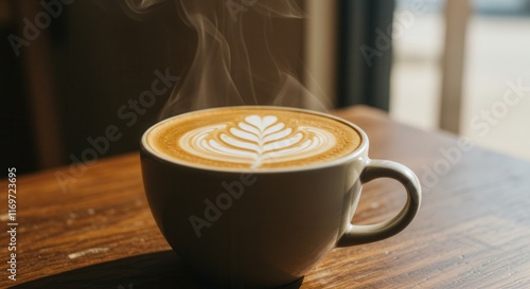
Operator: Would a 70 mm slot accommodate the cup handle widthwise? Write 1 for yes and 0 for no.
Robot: 1
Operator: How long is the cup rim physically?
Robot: About 99 mm
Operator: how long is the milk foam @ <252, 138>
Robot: About 100 mm
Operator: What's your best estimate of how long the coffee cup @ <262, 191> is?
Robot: About 118 mm
